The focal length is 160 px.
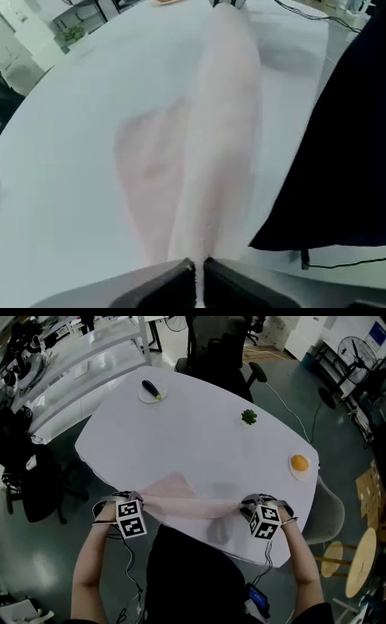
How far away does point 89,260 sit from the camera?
137 millimetres

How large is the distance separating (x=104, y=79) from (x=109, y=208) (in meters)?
0.249

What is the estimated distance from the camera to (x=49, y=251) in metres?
0.148

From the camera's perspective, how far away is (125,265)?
5.09 inches

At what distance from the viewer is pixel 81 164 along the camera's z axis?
198mm

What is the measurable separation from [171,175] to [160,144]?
0.042m

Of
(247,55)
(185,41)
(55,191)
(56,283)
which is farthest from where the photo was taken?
(185,41)

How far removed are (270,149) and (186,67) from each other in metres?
0.180

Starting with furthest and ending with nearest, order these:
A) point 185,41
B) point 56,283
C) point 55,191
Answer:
point 185,41
point 55,191
point 56,283

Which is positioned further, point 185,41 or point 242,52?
point 185,41

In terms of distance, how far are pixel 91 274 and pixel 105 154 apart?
0.142 m

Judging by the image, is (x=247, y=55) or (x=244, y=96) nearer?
(x=244, y=96)

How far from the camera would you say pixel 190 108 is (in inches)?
7.76

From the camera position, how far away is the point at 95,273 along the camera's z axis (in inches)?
5.09

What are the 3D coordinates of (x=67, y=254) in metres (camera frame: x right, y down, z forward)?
(-0.150, 0.113, 0.143)

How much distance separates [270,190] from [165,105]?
0.162 m

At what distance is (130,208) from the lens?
15.5 cm

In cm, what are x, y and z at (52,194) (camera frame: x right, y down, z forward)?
(-20.0, 5.1, 18.7)

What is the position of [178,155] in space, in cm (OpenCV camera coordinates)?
(-1.5, 0.2, 17.0)

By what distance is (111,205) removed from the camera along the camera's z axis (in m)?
0.162

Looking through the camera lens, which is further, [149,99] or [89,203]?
[149,99]

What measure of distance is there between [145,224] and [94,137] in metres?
0.149

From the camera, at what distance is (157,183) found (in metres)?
0.161
